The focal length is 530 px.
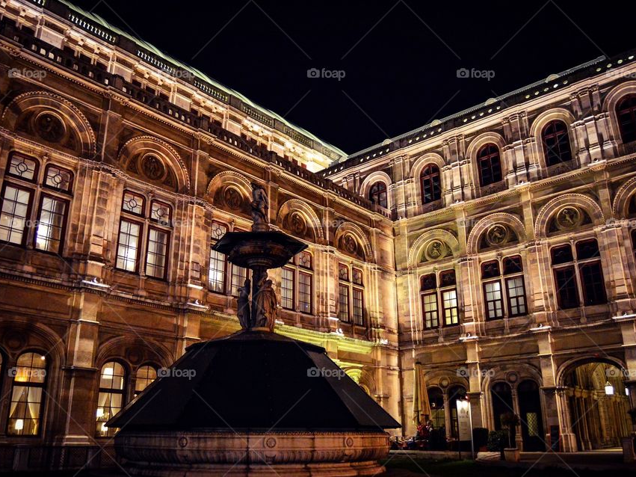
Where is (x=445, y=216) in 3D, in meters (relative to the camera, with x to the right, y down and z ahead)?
(6.73, -1.17, 28.15)

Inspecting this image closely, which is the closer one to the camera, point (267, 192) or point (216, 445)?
point (216, 445)

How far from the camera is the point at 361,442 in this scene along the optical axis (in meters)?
9.27

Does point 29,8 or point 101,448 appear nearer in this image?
point 101,448

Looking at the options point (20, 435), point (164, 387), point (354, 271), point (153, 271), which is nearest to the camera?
point (164, 387)

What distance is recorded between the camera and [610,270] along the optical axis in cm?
2232

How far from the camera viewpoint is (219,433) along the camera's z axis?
842cm

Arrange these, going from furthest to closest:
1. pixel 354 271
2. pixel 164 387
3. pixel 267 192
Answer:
pixel 354 271 → pixel 267 192 → pixel 164 387

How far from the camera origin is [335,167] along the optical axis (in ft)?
113

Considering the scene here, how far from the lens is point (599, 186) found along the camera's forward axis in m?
23.4

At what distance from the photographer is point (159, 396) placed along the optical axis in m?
10.1

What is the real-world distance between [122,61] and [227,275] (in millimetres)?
13558

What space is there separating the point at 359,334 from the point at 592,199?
1227cm

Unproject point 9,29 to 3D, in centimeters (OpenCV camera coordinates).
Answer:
(-945, -639, 1611)

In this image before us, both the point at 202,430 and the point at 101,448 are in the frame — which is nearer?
the point at 202,430

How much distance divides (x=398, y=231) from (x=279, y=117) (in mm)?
13152

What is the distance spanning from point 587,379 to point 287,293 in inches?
587

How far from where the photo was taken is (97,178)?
17413mm

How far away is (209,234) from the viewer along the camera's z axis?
20.5 m

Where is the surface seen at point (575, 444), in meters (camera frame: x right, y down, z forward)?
(10.54, 8.44, 21.85)

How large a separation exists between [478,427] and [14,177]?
831 inches

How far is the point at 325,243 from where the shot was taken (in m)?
25.5

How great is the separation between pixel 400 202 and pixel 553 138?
8.49m
